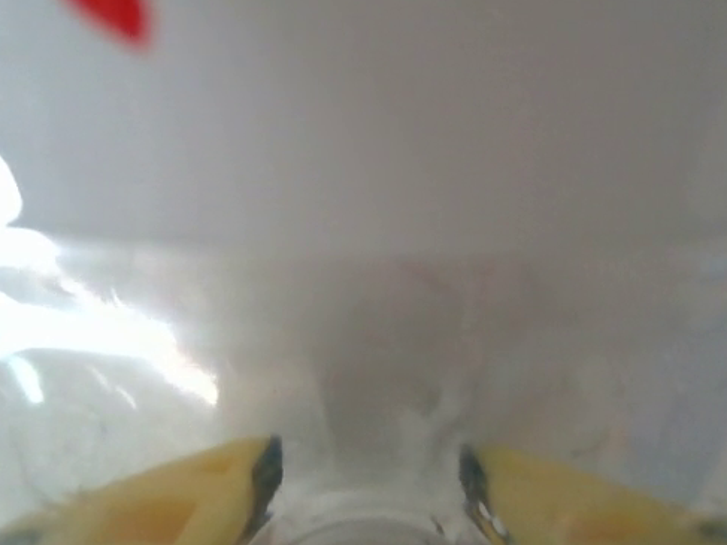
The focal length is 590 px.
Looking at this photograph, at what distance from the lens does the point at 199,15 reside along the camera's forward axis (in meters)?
0.084

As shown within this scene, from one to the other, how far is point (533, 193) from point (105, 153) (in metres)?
0.066

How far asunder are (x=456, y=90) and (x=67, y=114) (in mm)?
59

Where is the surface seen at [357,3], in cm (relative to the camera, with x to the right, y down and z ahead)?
(-0.1, -3.8, 8.2)

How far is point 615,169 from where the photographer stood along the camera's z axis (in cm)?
8.6

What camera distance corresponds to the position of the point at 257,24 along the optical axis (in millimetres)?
83

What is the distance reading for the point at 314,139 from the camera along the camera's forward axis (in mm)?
88

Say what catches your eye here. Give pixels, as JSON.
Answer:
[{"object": "bottle", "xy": [381, 305]}]

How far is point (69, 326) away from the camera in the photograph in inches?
4.12

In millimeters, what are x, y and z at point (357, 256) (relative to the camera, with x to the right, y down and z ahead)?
(-1, -3, 93)

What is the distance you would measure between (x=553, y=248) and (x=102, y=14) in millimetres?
76

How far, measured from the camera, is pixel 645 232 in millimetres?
88

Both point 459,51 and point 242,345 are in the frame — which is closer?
point 459,51

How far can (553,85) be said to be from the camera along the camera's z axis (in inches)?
3.27

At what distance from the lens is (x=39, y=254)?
9.9 centimetres

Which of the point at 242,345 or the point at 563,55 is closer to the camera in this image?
the point at 563,55
